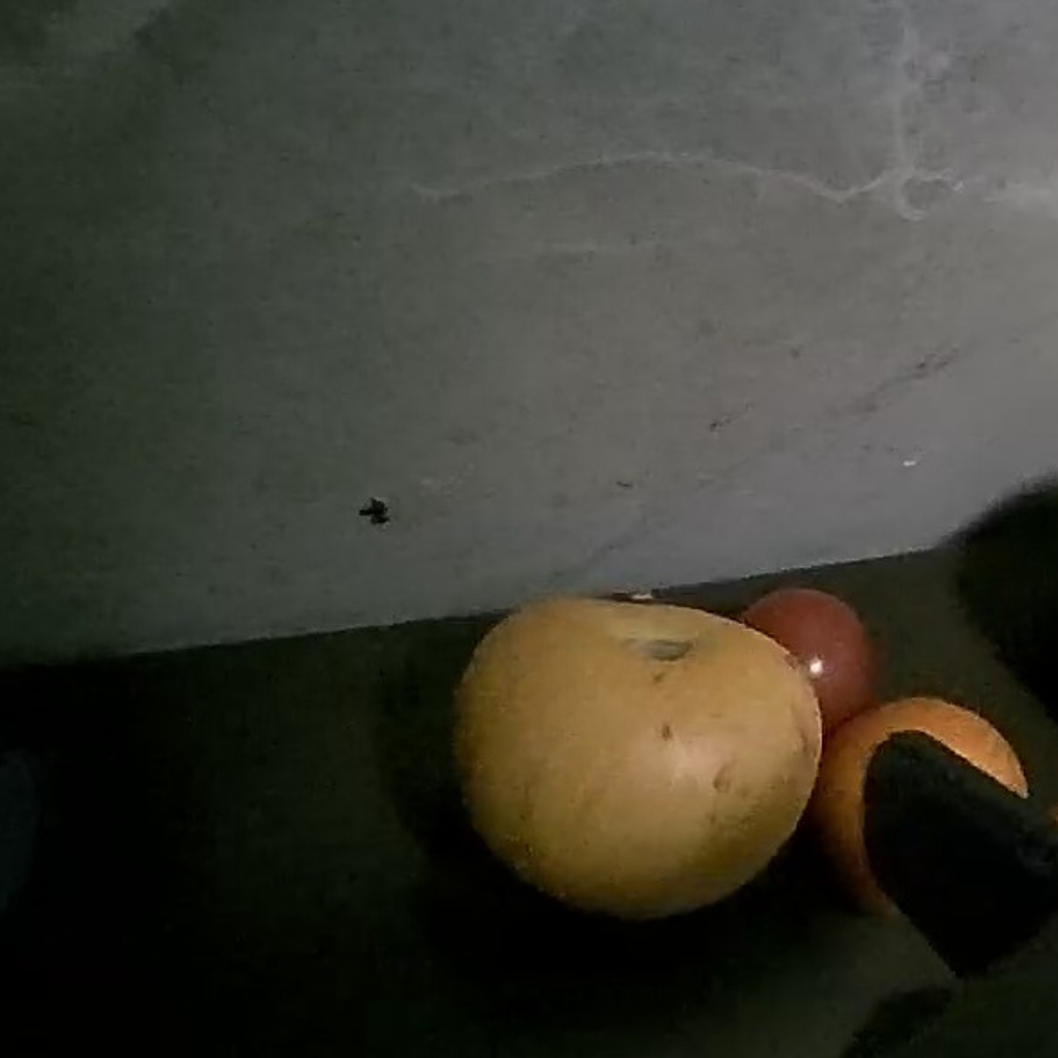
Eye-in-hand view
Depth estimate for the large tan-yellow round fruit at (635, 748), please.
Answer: around 0.160 m
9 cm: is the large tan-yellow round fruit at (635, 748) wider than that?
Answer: nope
